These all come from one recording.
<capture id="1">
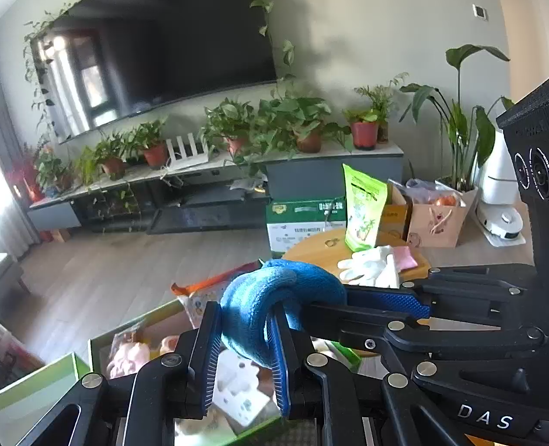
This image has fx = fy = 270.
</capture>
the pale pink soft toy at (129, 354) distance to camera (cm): 23.9
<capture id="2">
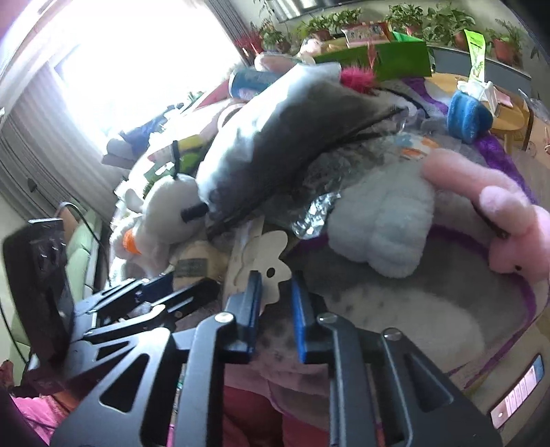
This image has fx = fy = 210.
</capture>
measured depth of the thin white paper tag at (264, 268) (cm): 12.8
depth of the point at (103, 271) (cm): 164.4
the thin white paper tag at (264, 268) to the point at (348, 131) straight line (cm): 9.8
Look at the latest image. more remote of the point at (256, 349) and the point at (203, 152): point at (203, 152)
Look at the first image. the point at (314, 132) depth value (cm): 111.8
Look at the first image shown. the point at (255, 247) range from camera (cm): 137.1
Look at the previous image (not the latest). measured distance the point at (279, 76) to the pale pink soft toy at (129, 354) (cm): 137.7
